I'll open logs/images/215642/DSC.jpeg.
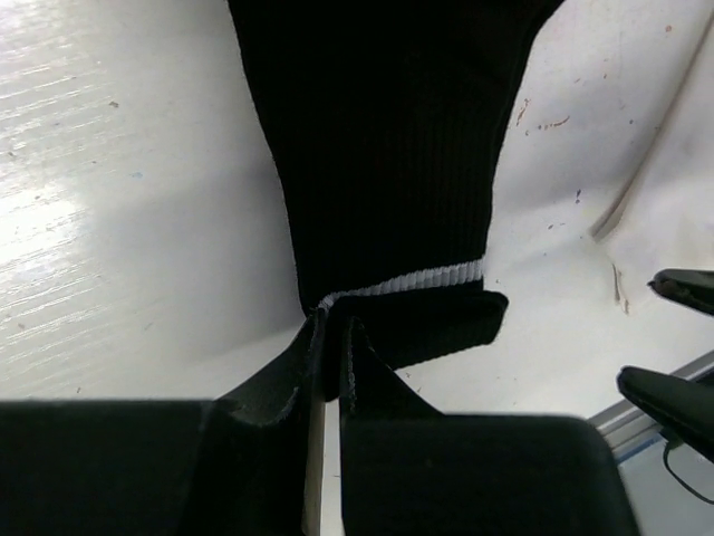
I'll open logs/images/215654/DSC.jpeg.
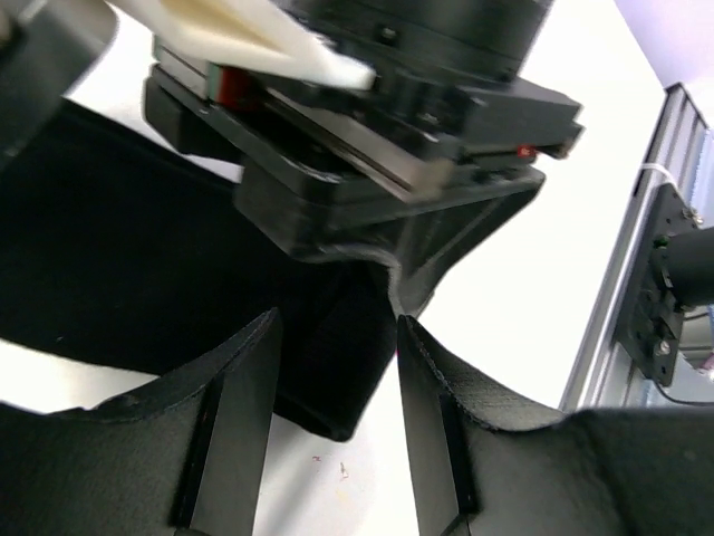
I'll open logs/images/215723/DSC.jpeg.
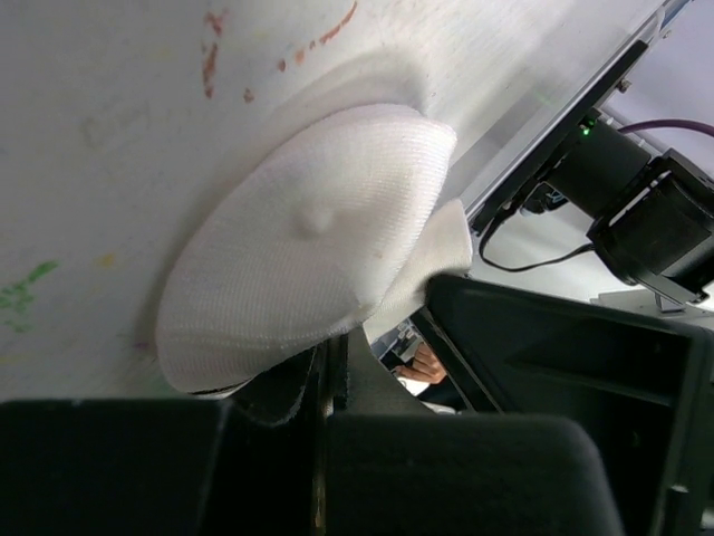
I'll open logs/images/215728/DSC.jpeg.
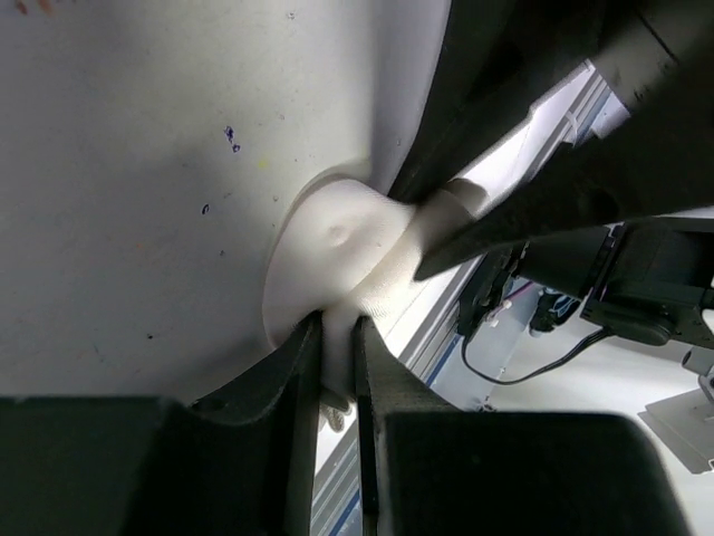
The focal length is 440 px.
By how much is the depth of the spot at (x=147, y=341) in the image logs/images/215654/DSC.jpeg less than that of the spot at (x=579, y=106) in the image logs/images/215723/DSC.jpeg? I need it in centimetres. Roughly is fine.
17 cm
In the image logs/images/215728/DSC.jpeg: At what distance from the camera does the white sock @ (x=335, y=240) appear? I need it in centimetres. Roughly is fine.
approximately 13 cm
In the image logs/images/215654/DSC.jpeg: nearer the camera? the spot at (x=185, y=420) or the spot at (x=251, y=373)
the spot at (x=185, y=420)
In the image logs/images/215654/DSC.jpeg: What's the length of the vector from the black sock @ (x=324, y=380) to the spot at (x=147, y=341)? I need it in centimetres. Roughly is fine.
approximately 7 cm
